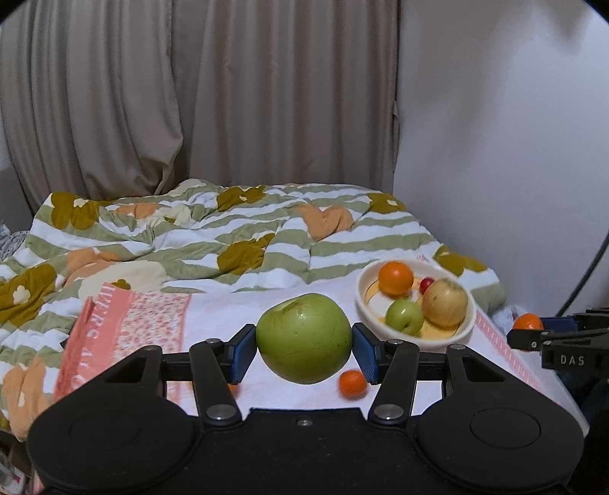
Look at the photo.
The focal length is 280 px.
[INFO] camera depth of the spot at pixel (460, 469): 1.5 inches.
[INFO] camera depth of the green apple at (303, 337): 5.0 inches.
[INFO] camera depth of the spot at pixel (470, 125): 33.3 inches.
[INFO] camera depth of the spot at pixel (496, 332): 14.5 inches.
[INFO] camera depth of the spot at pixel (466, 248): 39.6 inches.
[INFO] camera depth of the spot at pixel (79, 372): 11.0 inches.
